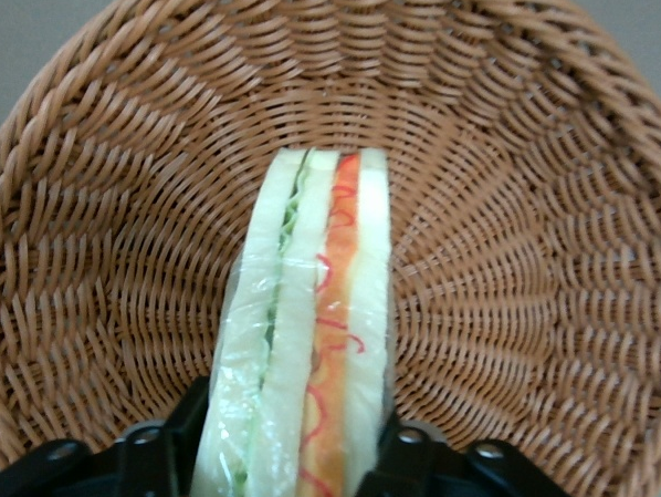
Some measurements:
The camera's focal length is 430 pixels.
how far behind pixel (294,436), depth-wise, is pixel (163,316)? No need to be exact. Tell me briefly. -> Something like 91 millimetres.
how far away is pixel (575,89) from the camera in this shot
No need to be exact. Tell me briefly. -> Roughly 163 millimetres.
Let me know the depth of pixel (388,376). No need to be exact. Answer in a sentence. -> The depth is 136 millimetres.
